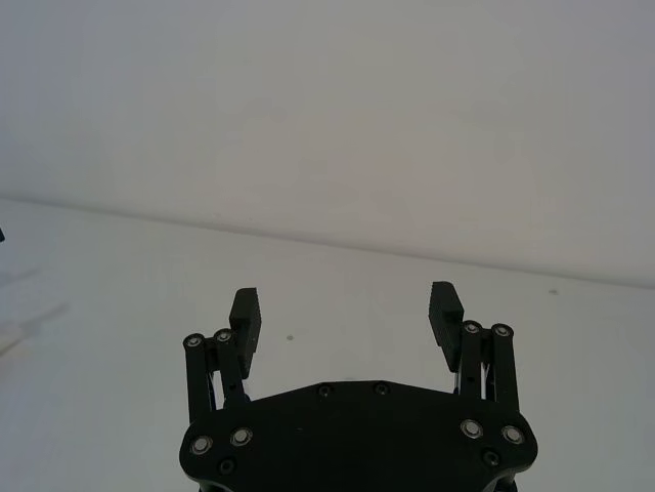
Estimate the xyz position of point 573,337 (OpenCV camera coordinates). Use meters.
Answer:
(0.200, 0.076, 0.327)

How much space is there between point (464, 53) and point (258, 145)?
0.711 ft

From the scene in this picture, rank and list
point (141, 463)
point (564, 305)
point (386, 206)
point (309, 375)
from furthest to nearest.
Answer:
1. point (386, 206)
2. point (564, 305)
3. point (309, 375)
4. point (141, 463)

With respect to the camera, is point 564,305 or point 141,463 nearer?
point 141,463

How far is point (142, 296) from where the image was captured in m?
0.407

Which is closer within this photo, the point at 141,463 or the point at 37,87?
the point at 141,463

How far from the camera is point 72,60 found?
44.1cm

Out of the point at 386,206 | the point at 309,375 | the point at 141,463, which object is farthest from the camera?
the point at 386,206

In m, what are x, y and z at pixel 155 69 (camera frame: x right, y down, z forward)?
(-0.182, -0.183, 0.415)

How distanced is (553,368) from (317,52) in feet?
1.063

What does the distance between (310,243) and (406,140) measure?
0.535 ft

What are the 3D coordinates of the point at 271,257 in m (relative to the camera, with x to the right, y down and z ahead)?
(-0.064, 0.014, 0.448)

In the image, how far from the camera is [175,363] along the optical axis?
1.099 feet

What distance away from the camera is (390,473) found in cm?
9.2

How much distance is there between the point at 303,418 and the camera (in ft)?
0.349

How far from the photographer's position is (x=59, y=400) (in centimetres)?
30.1

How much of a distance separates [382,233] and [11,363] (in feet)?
1.174

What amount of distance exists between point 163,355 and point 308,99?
0.265 m

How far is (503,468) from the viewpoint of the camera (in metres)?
0.093

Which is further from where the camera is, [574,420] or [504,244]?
[504,244]

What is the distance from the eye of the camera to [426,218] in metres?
0.412

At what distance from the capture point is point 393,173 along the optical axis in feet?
1.300

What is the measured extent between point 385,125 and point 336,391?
0.997ft
